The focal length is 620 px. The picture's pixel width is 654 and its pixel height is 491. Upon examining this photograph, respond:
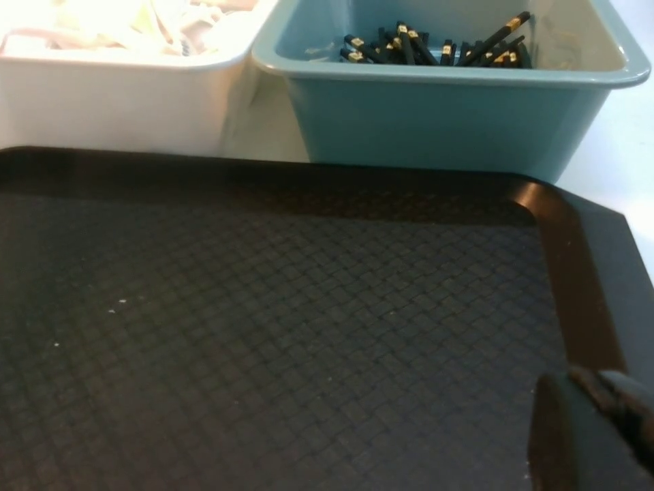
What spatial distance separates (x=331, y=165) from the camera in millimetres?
415

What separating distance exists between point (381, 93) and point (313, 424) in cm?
19.7

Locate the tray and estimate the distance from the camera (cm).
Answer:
[247, 327], 30.9 cm

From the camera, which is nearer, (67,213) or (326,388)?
(326,388)

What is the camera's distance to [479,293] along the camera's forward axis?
0.32 metres

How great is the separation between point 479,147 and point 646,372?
18.3 centimetres

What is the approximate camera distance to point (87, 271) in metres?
0.35

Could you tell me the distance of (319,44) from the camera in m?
0.51

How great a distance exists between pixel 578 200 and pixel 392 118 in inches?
4.72

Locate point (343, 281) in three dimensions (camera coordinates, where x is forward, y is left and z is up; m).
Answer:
(0.332, -0.009, -0.019)

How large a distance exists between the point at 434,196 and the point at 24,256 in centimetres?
24.7

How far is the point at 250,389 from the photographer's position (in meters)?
0.28

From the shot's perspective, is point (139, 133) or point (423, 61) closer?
point (139, 133)

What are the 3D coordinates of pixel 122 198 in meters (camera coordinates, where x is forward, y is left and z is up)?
(0.411, 0.133, 0.030)

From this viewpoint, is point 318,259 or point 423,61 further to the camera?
point 423,61

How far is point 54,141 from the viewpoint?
1.476ft

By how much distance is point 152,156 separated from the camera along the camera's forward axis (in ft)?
1.41

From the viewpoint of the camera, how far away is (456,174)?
0.40 m
